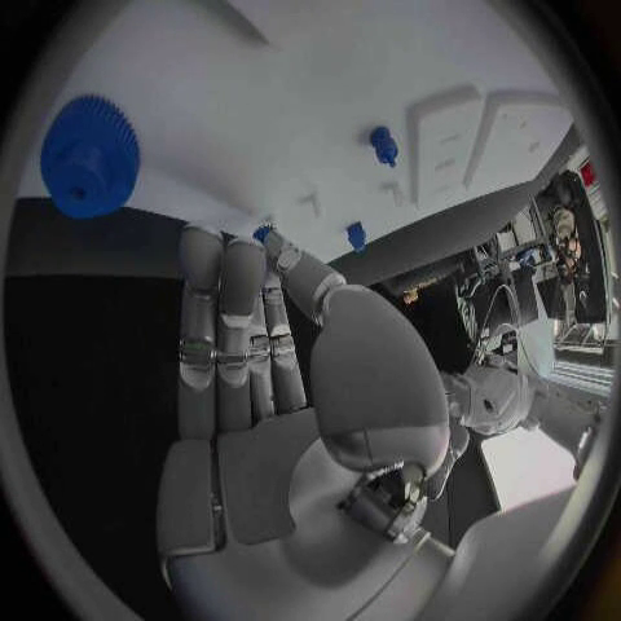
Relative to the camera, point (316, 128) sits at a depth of 8 cm.
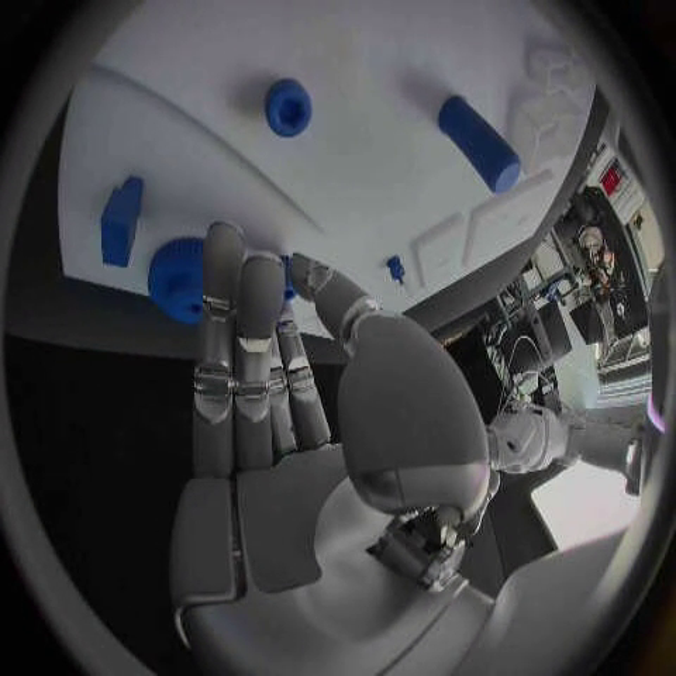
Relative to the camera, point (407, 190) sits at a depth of 10 cm.
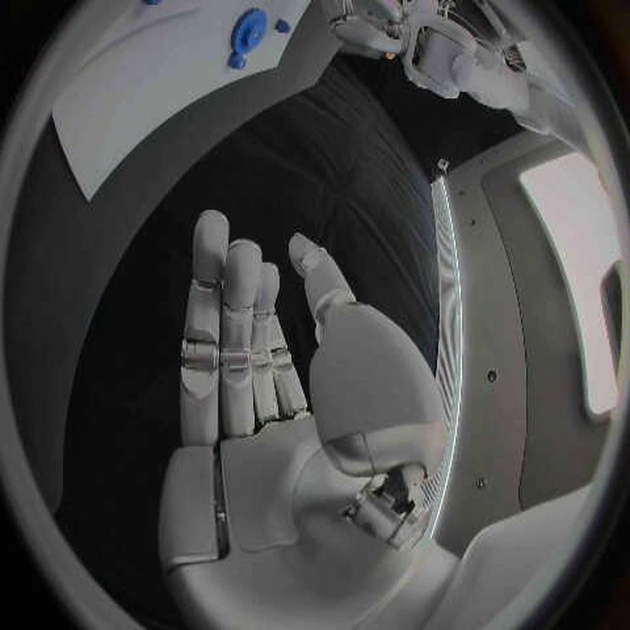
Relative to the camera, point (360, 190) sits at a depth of 91 cm.
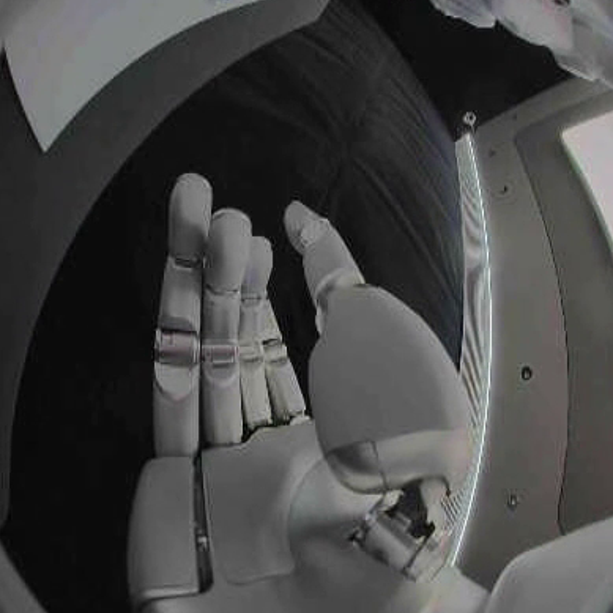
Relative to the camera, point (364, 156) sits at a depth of 85 cm.
